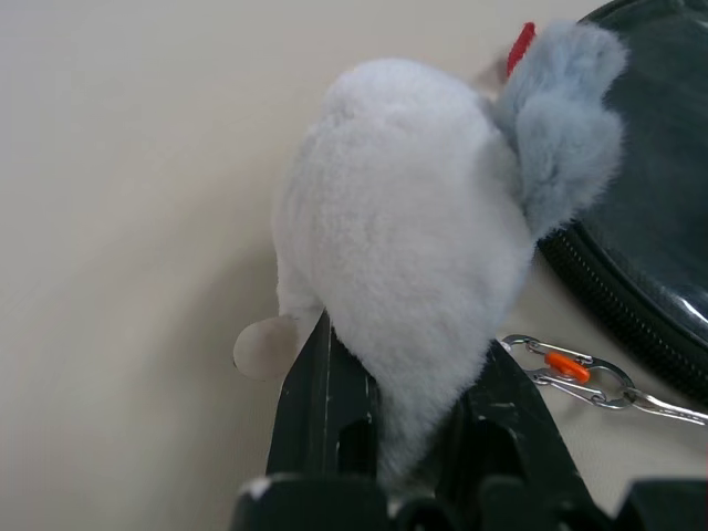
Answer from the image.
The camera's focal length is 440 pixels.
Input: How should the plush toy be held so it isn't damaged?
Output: Grip it gently around its soft body, and avoid pulling on the small parts that stick out.
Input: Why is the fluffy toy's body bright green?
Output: The fluffy toy's body isn't green; it is white, with a grey fluffy part at one end.
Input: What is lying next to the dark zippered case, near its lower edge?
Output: Some silvery metal clips with an orange piece are lying next to it.
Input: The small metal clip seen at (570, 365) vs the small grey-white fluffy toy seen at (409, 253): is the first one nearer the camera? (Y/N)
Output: N
